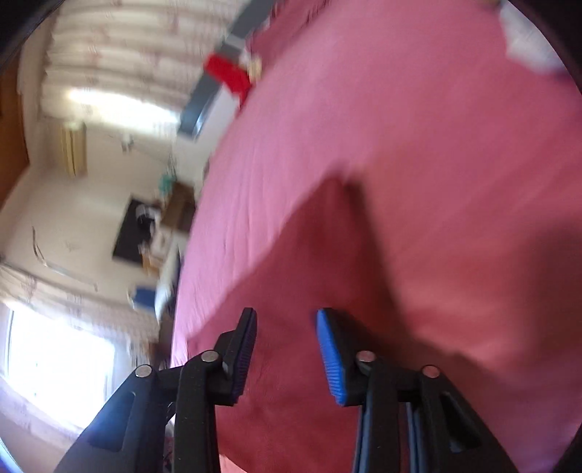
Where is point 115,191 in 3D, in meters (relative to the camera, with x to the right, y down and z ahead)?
(-2.159, -0.779, 2.122)

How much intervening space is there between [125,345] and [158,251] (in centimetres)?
92.6

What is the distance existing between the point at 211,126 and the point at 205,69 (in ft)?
1.735

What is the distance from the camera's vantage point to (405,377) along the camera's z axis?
6.4 centimetres

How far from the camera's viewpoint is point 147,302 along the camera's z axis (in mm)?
1497

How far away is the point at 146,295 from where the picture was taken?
1567 millimetres

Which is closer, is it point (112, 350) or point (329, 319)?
point (329, 319)

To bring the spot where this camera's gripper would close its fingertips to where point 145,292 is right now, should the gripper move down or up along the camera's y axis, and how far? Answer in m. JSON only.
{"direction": "down", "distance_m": 0.288}

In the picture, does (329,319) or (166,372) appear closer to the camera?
(166,372)

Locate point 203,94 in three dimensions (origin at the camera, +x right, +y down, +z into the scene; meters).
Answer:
(-0.647, -1.229, 1.325)

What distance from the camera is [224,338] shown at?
9.0cm

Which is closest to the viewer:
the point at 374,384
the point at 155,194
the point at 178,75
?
the point at 374,384

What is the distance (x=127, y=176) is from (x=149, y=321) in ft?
5.686

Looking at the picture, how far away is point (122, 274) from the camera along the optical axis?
1.896 meters

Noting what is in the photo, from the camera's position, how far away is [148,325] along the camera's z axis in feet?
5.591

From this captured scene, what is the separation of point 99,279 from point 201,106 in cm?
194.5

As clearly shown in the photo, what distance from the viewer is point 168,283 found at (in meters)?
1.355

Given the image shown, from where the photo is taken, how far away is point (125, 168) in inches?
78.27

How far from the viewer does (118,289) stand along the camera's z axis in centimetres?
179.9

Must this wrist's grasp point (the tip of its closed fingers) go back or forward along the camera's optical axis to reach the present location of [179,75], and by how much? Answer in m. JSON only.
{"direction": "forward", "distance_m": 1.032}

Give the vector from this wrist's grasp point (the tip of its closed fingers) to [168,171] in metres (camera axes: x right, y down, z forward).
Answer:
(-1.252, -0.897, 1.870)

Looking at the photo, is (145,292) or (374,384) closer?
(374,384)

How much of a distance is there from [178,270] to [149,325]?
0.729 m

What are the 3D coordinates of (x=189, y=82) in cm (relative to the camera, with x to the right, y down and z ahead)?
(-75.6, -132.1, 123.3)

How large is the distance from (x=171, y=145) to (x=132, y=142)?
549 mm

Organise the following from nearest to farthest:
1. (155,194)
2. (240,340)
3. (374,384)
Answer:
1. (374,384)
2. (240,340)
3. (155,194)

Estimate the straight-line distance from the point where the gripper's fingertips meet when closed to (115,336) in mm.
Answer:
2108
